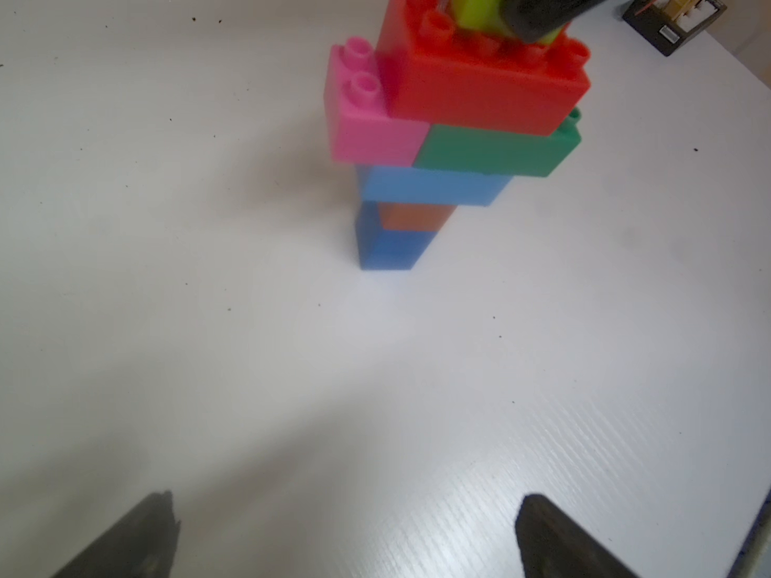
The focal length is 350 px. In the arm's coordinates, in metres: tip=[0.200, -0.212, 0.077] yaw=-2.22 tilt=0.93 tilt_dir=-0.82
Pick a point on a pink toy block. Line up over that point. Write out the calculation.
Pink toy block: at (371, 138)
Where the gripper would land: (314, 503)
Offset right in the image ~ 0.002 m
Offset up in the image ~ 0.100 m
Image right, in the arm's axes = (cos(yaw), sin(yaw)) = (cos(-2.22), sin(-2.22)) = (-0.605, -0.797)
Image up, in the arm's axes = (-sin(yaw), cos(yaw)) = (0.797, -0.605)
Move = offset right * image right + offset up * image up = 0.002 * (-0.605, -0.797) + 0.100 * (0.797, -0.605) = (0.078, -0.062) m
New position = tip + move = (0.200, -0.212) + (0.078, -0.062) = (0.278, -0.274) m
Length of the move = sqrt(0.078**2 + (-0.062)**2) = 0.100 m
Lined up before moving (within 0.02 m)? 0.100 >= 0.02, so no
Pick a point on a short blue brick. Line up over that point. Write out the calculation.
Short blue brick: at (399, 184)
Where the gripper would land: (314, 503)
Offset right in the image ~ 0.018 m
Offset up in the image ~ 0.103 m
Image right, in the arm's axes = (cos(yaw), sin(yaw)) = (cos(-2.22), sin(-2.22)) = (-0.605, -0.797)
Image up, in the arm's axes = (-sin(yaw), cos(yaw)) = (0.797, -0.605)
Move = offset right * image right + offset up * image up = 0.018 * (-0.605, -0.797) + 0.103 * (0.797, -0.605) = (0.071, -0.077) m
New position = tip + move = (0.200, -0.212) + (0.071, -0.077) = (0.271, -0.289) m
Length of the move = sqrt(0.071**2 + (-0.077)**2) = 0.105 m
Lined up before moving (within 0.02 m)? 0.105 >= 0.02, so no
